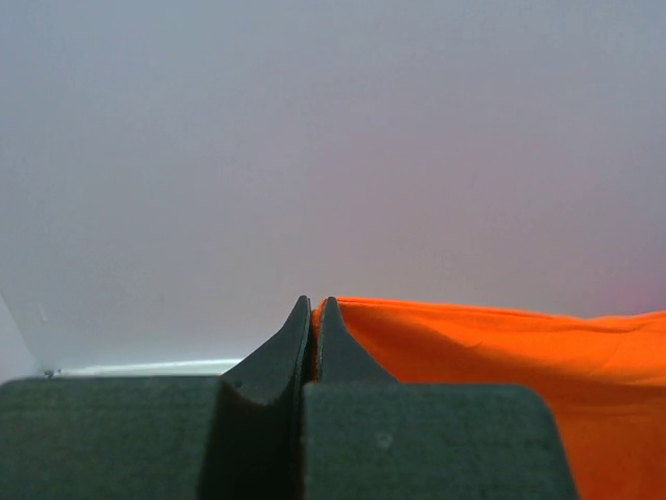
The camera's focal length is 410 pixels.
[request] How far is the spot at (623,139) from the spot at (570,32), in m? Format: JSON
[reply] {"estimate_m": 0.169}
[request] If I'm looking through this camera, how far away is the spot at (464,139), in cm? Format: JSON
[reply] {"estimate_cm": 51.2}
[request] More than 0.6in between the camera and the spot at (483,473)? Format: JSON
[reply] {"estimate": true}
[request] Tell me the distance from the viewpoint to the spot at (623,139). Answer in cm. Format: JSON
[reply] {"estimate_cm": 53.2}
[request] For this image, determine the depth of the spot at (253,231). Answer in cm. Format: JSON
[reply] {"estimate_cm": 55.3}
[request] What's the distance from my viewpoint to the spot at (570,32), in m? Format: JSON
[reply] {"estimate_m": 0.455}
